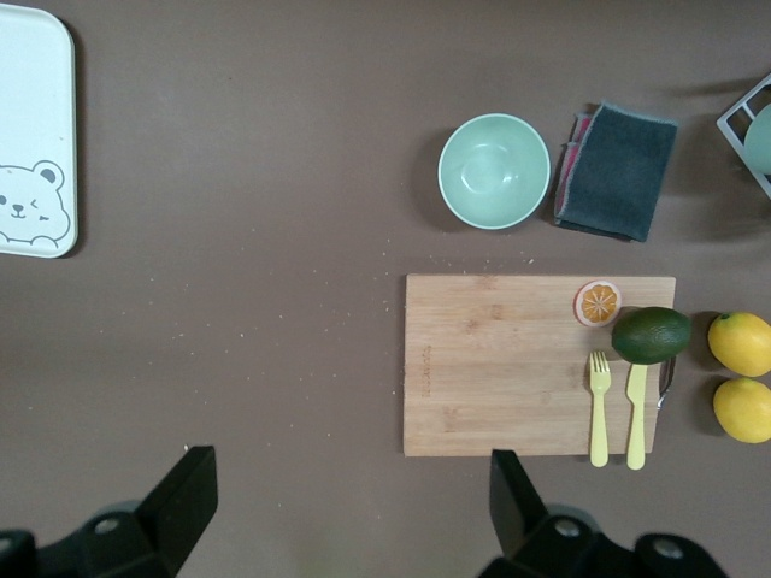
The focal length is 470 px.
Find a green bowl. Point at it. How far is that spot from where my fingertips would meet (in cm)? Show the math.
Where the fingertips would meet: pixel (357, 460), depth: about 16.4 cm
Green bowl: pixel (494, 161), depth: about 52.7 cm
Forward = object depth - fingertip depth = 52.7 - 16.4 = 36.3 cm
Right of the fingertips: about 13.1 cm
Down from the fingertips: about -20.6 cm
Straight-line distance = sqrt(forward^2 + right^2 + down^2) = sqrt(36.3^2 + 13.1^2 + (-20.6)^2) = 43.7 cm
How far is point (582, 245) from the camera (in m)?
0.56
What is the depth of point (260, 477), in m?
0.62
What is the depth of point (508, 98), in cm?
52.8
